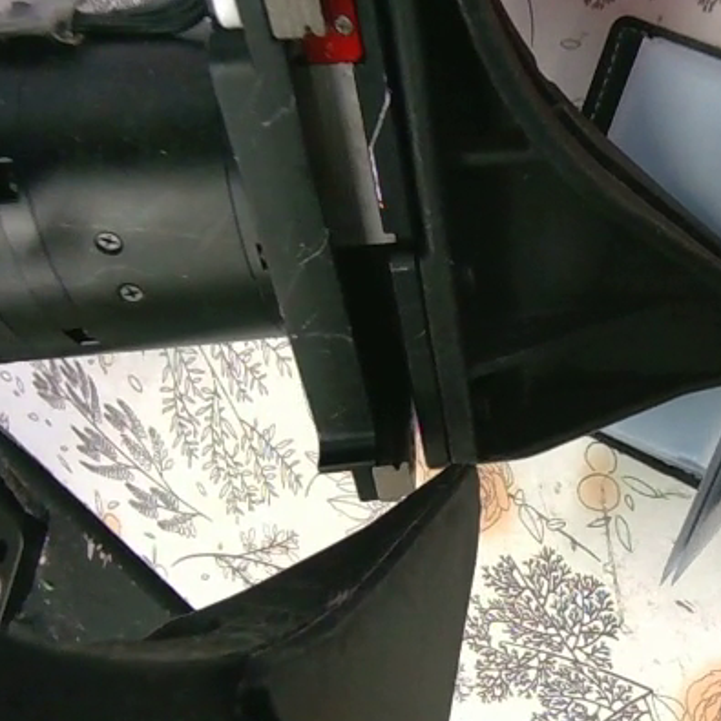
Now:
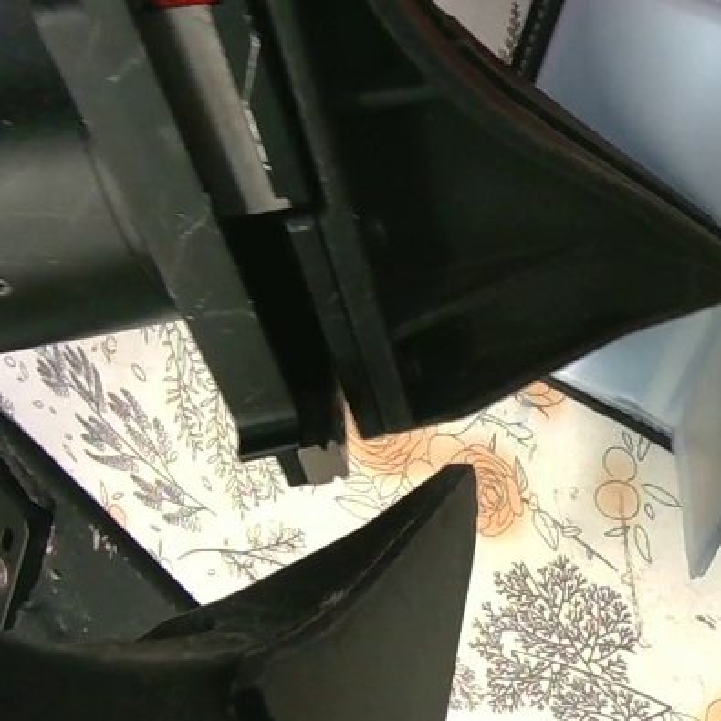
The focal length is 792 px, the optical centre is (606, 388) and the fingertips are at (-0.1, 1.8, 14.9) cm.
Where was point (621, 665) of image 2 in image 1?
[605, 651]
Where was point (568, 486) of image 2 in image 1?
[552, 481]
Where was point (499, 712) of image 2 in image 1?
[488, 703]
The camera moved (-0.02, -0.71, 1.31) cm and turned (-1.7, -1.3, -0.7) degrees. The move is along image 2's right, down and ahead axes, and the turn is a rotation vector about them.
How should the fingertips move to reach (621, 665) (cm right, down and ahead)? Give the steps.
Match in image 1: (605, 651)
Lens distortion: small
Corrected for the turn = (605, 651) rotated by (1.7, 1.3, 0.7) degrees = (620, 625)
Parallax in y = 625 − 665 = -40 px
Pixels from centre = 625 − 388 = 237 px
Depth = (focal length × move down − pixels from centre × move ahead) ÷ parallax = (792 × (-0.71) − 237 × 1.31) ÷ (-40) = (-562.32 − 310.47) ÷ (-40) = -872.79 ÷ (-40) = 21.8 cm
Right of the camera = (x − centre x) × depth ÷ focal length = (621 − 606) × 21.8 ÷ 792 = 0.4 cm
Down from the camera = (y − centre y) × depth ÷ focal length = (665 − 388) × 21.8 ÷ 792 = 7.6 cm
Offset = (right, down, depth) − fingertips = (0.4, 7.6, 21.8) − (-0.1, 1.8, 14.9) = (0.5, 5.8, 6.9) cm
Between the fingers? no
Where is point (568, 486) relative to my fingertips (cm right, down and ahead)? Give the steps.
Match in image 1: (552, 481)
Lens distortion: small
Corrected for the turn = (552, 481) rotated by (1.7, 1.3, 0.7) degrees = (569, 457)
Parallax in y = 457 − 486 = -29 px
Pixels from centre = 457 − 388 = 69 px
Depth = (focal length × move down − pixels from centre × move ahead) ÷ parallax = (792 × (-0.71) − 69 × 1.31) ÷ (-29) = (-562.32 − 90.39) ÷ (-29) = -652.71 ÷ (-29) = 22.5 cm
Right of the camera = (x − centre x) × depth ÷ focal length = (568 − 606) × 22.5 ÷ 792 = -1.1 cm
Down from the camera = (y − centre y) × depth ÷ focal length = (486 − 388) × 22.5 ÷ 792 = 2.8 cm
Offset = (right, down, depth) − fingertips = (-1.1, 2.8, 22.5) − (-0.1, 1.8, 14.9) = (-1.0, 1.0, 7.6) cm
Between the fingers? no
